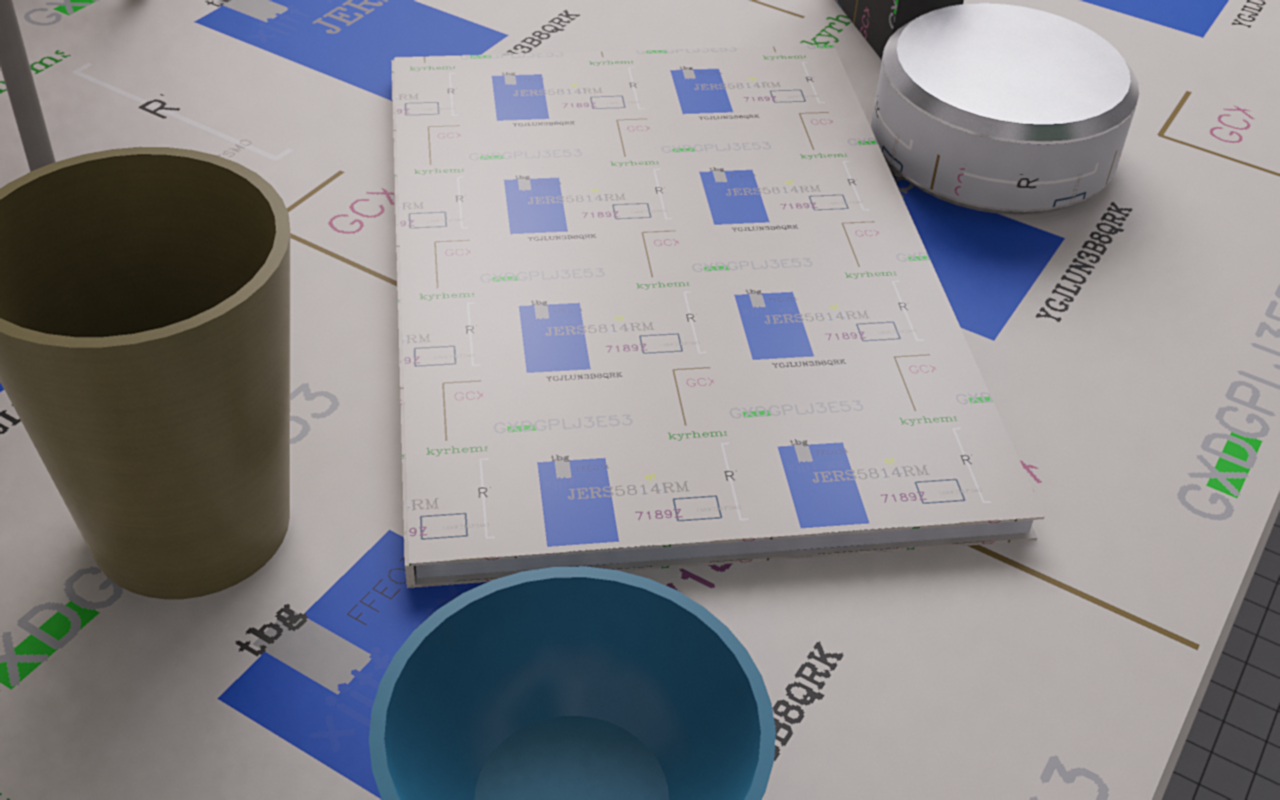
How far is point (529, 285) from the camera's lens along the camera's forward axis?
0.435 metres

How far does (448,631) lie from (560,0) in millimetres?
334

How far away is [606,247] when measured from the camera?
45.0 cm

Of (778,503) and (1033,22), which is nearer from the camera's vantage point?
(778,503)

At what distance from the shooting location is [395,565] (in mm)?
367

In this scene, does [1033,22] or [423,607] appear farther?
[1033,22]

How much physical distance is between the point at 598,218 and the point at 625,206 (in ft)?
0.036

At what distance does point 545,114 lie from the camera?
503 mm

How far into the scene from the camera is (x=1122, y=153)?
51.8 cm

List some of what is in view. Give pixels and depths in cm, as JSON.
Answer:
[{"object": "book", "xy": [673, 323], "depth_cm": 42.5}, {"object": "cup", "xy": [167, 400], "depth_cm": 30.4}]

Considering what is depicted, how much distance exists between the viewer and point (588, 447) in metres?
0.387

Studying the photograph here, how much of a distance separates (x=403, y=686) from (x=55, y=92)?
309 millimetres

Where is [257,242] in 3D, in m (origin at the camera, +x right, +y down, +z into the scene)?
(-0.087, -0.036, 0.337)

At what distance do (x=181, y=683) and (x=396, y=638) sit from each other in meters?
0.049

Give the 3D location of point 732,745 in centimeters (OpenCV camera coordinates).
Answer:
(1.9, 7.3, 31.2)

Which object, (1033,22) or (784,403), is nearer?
(784,403)

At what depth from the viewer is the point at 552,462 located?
383 mm

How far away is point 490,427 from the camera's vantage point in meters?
0.391
